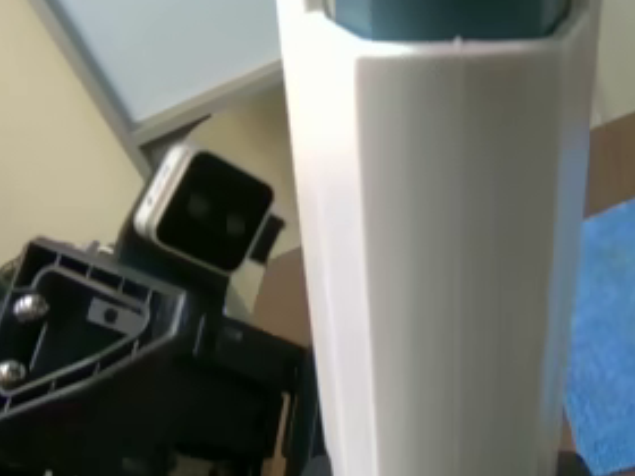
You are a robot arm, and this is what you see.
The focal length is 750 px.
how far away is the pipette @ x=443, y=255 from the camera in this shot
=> 2.2 inches
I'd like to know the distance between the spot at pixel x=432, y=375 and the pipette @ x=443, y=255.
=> 0.4 inches
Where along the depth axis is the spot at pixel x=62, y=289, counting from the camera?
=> 9.5 inches
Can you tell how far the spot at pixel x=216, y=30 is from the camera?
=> 57.2 inches
